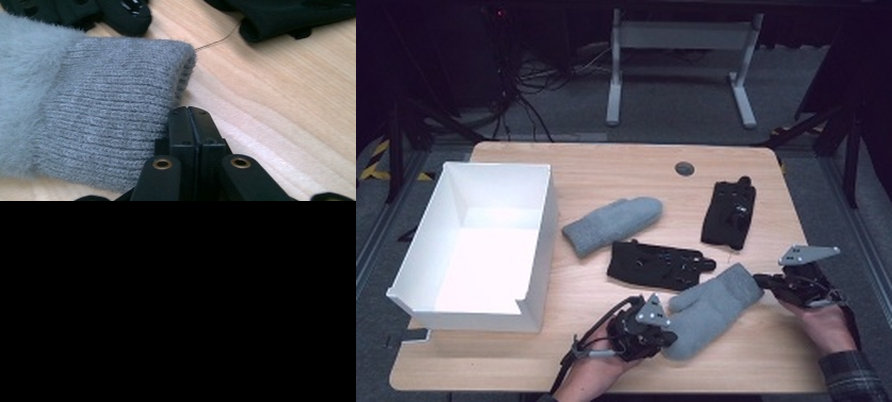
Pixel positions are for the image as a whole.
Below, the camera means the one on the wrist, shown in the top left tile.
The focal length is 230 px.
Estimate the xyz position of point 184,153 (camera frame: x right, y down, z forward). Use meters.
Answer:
(0.002, 0.017, 0.075)

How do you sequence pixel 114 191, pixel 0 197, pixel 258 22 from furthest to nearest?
pixel 258 22, pixel 0 197, pixel 114 191

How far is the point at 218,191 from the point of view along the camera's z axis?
73 millimetres

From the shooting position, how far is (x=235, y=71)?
15.2cm

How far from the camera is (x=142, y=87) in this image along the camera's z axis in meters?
0.099

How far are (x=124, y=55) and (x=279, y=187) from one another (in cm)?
8.9

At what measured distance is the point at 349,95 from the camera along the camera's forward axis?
147 millimetres

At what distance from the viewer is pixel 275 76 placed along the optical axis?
0.151m

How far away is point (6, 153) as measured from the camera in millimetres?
105

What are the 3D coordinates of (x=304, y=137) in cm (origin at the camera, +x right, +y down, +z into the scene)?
(7.1, 2.1, 13.3)

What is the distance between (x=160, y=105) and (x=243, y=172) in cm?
4.2

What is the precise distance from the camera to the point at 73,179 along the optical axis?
0.336ft

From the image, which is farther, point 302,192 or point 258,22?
point 258,22

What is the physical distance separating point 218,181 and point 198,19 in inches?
5.11

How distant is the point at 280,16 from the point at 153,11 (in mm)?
87

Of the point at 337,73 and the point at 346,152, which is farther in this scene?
the point at 337,73

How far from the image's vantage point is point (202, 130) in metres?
0.085

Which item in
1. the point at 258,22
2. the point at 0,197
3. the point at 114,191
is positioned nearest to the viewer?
the point at 114,191

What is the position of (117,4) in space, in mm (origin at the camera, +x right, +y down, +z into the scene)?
(-40, -64, 155)

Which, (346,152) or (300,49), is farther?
(300,49)

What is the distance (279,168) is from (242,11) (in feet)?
0.315

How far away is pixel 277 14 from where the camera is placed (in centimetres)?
15.1
